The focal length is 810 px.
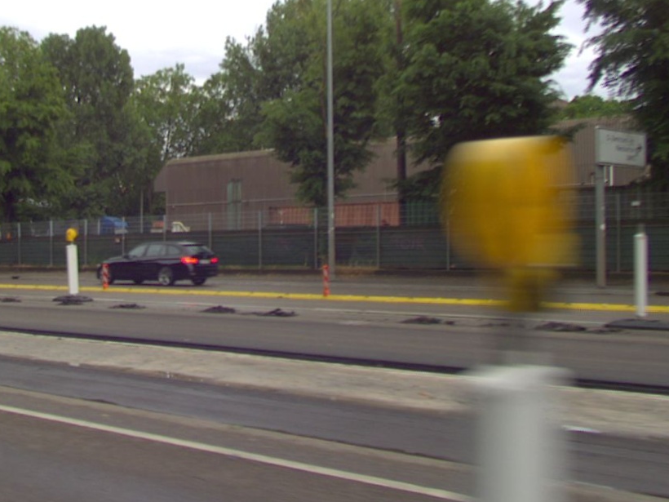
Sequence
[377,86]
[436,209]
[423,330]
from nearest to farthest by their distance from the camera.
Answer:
1. [423,330]
2. [436,209]
3. [377,86]

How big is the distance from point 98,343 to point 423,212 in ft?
71.9

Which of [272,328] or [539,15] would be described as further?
[272,328]

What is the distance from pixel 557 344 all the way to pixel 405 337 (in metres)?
1.58

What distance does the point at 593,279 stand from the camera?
23.6m

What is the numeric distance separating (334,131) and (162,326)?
21.7 meters

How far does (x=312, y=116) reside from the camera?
31140 millimetres

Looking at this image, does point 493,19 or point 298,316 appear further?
point 298,316

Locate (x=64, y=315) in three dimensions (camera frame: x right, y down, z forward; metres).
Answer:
(-4.30, 1.02, 12.55)

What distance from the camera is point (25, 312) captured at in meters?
12.9

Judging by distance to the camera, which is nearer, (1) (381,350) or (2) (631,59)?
(1) (381,350)

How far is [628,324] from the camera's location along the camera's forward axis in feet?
34.8

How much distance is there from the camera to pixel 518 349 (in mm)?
8790

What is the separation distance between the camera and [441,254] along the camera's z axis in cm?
2810

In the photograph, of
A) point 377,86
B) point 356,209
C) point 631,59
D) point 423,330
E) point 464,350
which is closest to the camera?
point 464,350

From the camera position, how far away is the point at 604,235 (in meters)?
22.6

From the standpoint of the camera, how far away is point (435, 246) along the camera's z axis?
28.2m

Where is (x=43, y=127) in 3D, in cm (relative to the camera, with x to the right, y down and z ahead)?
(-1404, -585, 3768)

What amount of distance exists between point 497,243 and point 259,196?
3097 cm

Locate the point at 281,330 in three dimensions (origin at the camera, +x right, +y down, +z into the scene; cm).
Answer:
(-70, 99, 1047)

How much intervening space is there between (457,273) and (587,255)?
3.80 meters

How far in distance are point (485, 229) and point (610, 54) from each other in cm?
609

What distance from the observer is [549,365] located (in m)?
8.41
